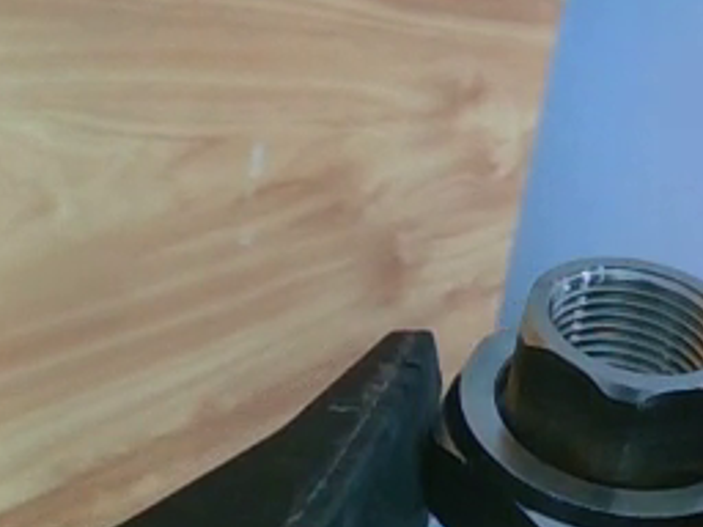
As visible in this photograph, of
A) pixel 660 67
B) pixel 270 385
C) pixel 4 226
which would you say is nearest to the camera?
pixel 4 226

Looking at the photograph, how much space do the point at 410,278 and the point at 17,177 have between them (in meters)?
0.29

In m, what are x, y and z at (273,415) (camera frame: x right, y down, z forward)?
(-0.031, 0.067, 0.547)

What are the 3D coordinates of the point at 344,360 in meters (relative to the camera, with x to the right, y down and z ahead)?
(-0.001, 0.047, 0.588)

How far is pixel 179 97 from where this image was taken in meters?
0.43

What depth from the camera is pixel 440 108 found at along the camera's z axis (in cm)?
60.1

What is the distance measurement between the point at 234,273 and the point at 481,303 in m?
0.27

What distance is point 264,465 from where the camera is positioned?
4.11 inches

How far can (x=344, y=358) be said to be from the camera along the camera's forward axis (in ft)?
1.93

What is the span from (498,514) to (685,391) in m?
0.02

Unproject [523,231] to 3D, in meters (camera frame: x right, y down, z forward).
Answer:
(0.121, -0.022, 0.823)

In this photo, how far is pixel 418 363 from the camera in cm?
13.5

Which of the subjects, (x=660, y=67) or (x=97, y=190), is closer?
(x=97, y=190)

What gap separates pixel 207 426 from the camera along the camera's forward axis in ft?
1.65

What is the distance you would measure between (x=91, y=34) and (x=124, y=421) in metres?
0.14

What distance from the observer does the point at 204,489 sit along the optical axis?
100 mm

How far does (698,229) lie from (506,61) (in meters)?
0.20

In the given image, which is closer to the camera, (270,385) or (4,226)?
(4,226)

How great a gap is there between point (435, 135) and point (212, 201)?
0.591 ft

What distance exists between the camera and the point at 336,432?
112 millimetres

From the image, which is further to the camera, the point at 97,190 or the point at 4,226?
the point at 97,190

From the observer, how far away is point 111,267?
42.1 centimetres

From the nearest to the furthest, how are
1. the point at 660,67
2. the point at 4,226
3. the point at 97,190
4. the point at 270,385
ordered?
the point at 4,226 → the point at 97,190 → the point at 270,385 → the point at 660,67
